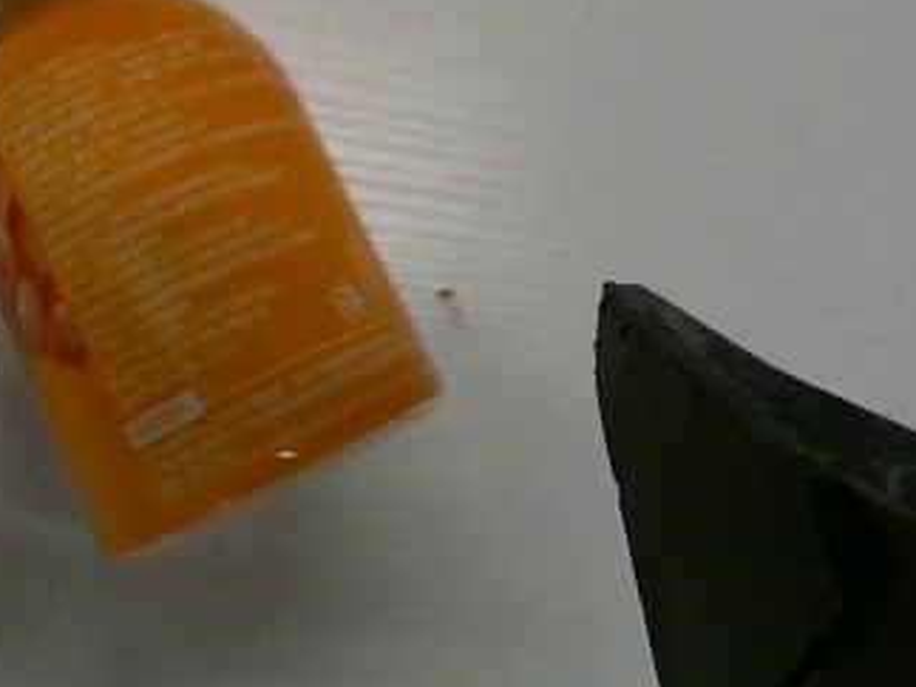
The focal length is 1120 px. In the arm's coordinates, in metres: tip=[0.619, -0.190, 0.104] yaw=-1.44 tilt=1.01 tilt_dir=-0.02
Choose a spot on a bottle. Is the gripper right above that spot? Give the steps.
Bottle: pixel (208, 319)
Where the gripper would land: (264, 305)
Gap right in the image ≈ -0.008 m
Gap up in the image ≈ -0.002 m
Image right, in the arm's axes = (cos(yaw), sin(yaw)) = (cos(-1.44), sin(-1.44)) = (0.130, -0.991)
Image up, in the arm's axes = (-sin(yaw), cos(yaw)) = (0.991, 0.130)
Move = gap right * image right + gap up * image up = -0.008 * (0.130, -0.991) + (-0.002) * (0.991, 0.130) = (-0.003, 0.008) m
Goal = tip + move = (0.619, -0.190) + (-0.003, 0.008) = (0.616, -0.182) m
Distance to move = sqrt((-0.003)^2 + 0.008^2) = 0.009 m
Lined up (within 0.02 m)? 0.009 < 0.02, so yes
